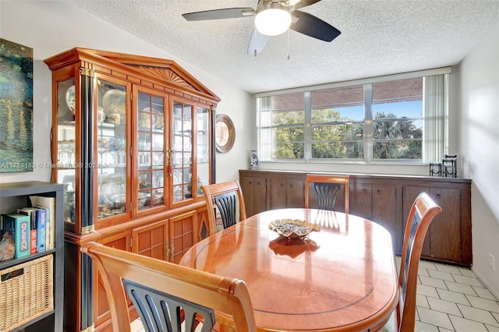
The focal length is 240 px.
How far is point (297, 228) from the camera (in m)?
1.556
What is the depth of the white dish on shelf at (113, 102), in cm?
186.5
